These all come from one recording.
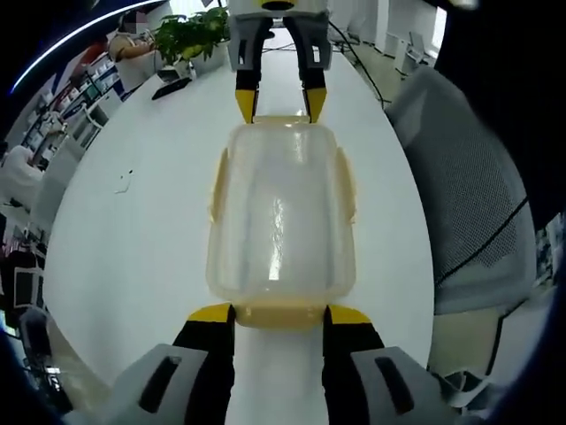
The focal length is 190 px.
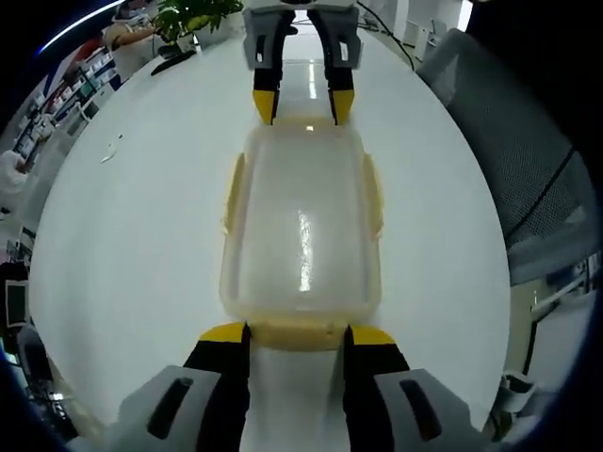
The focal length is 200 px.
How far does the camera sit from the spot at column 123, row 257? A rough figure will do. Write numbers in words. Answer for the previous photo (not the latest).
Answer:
Twenty-four centimetres.
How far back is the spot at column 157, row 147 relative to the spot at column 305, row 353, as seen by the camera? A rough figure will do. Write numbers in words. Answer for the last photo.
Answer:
Eight centimetres.
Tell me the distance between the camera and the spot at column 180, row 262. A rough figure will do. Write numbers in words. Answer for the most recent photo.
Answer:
Fourteen centimetres.
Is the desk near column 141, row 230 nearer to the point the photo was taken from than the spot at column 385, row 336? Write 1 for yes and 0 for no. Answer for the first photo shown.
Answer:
0
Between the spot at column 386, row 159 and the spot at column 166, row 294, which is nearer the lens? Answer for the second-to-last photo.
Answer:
The spot at column 166, row 294.
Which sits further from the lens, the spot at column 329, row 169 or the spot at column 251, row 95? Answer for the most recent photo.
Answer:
The spot at column 251, row 95.
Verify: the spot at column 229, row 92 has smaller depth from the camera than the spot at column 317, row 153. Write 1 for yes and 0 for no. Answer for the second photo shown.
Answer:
0
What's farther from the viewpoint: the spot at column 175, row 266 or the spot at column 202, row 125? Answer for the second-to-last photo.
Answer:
The spot at column 202, row 125.
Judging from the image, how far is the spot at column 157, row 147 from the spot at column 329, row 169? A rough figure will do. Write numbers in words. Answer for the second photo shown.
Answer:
Twenty-three centimetres.
